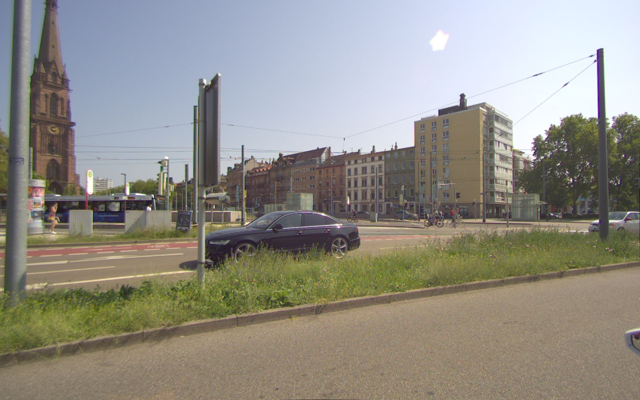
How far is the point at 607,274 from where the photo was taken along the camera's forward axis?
7209 mm

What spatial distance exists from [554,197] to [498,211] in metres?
16.8

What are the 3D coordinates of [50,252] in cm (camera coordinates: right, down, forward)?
(-857, 150, 1032)

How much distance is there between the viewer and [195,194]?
515cm

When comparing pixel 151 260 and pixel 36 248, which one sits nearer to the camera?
pixel 151 260

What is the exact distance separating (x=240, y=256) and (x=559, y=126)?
3009 inches

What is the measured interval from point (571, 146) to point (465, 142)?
18.8 meters

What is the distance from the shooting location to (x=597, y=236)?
39.4 ft

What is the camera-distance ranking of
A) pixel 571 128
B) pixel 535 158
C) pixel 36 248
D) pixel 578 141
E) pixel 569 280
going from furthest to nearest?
pixel 535 158 > pixel 571 128 > pixel 578 141 > pixel 36 248 > pixel 569 280

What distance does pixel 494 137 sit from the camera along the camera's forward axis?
7251cm

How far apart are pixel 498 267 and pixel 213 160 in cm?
579

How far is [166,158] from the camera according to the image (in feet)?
68.6

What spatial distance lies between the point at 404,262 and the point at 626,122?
8050 centimetres

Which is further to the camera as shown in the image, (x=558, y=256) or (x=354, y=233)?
(x=354, y=233)

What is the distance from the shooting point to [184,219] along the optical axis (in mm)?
15501

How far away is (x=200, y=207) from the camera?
5.12 m

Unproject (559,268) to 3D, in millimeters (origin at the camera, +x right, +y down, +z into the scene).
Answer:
(5200, 1398, 7201)

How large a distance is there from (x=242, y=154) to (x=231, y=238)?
2286cm

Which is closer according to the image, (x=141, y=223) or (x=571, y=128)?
(x=141, y=223)

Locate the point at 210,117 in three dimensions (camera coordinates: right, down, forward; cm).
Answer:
(-174, -126, 508)

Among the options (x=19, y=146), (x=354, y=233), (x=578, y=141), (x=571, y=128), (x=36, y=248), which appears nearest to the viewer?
(x=19, y=146)

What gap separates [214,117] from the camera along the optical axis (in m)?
4.70

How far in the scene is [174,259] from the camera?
915cm
